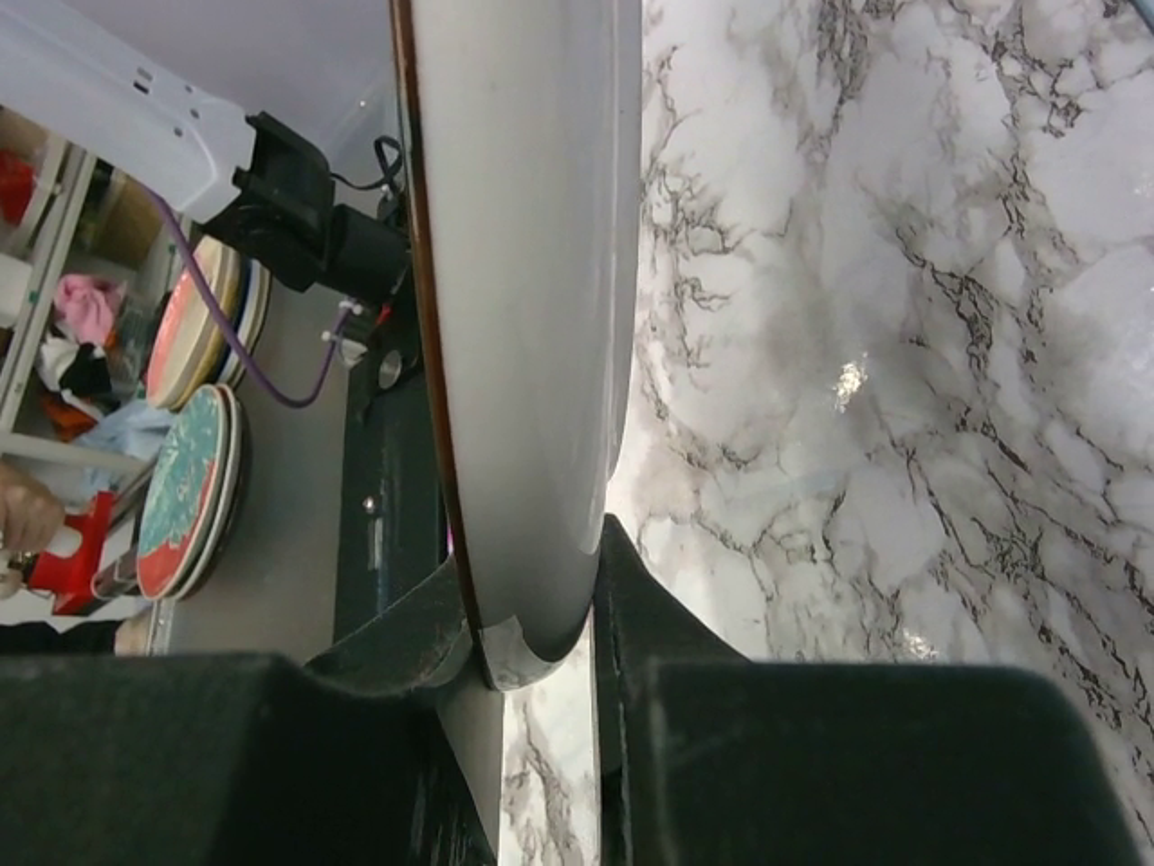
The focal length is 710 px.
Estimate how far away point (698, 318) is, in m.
0.331
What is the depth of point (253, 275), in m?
0.766
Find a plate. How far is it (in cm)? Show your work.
Location: (186, 486)
Edge pixels: (158, 597), (210, 387)
Apparent size = √((210 − 158)² + (597 − 387)²) = 216 px
Actual size ≈ 21.2 cm
Distance = focal length × actual size ÷ apparent size = 710 × 21.2 ÷ 216 = 69.7 cm
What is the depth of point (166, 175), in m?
0.418
